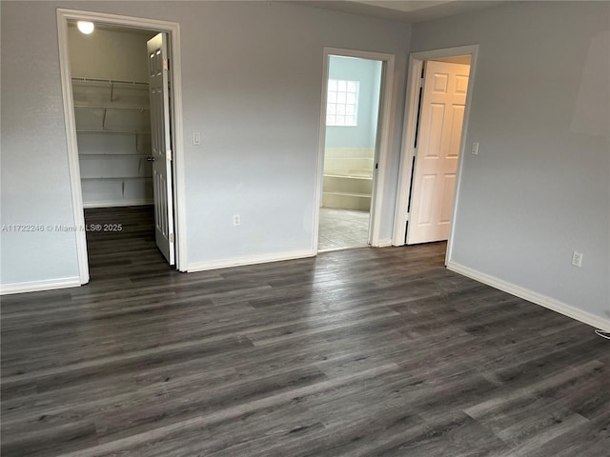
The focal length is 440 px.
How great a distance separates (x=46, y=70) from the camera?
3.20m

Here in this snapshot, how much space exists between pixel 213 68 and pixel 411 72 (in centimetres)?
217

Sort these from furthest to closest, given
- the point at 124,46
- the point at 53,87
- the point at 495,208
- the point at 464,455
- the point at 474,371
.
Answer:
the point at 124,46
the point at 495,208
the point at 53,87
the point at 474,371
the point at 464,455

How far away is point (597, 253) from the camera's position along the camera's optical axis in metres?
3.29

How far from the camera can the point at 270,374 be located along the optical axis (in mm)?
2549

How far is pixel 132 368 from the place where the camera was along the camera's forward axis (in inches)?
100

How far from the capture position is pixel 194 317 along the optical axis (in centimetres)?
323

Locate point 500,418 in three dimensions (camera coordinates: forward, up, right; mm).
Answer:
(2240, -967, 996)

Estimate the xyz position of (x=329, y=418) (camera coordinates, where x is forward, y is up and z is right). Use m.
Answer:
(2.20, -0.95, 0.12)

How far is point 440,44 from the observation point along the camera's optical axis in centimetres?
439

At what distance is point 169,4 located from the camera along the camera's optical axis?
11.4ft

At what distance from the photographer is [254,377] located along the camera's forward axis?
2514 millimetres

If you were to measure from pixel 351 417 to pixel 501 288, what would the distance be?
2.40 metres

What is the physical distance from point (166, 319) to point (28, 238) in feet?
4.32

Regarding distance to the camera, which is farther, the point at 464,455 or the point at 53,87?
the point at 53,87

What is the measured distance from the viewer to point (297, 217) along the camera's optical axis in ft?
15.0

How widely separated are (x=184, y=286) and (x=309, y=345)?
56.2 inches

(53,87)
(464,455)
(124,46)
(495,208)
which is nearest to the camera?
(464,455)

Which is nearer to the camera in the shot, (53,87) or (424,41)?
(53,87)

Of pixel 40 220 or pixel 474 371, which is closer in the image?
pixel 474 371

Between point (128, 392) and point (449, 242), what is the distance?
10.9 feet

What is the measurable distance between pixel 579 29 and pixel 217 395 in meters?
3.54

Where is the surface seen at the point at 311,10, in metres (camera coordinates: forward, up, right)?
(4.07, 2.01, 0.06)
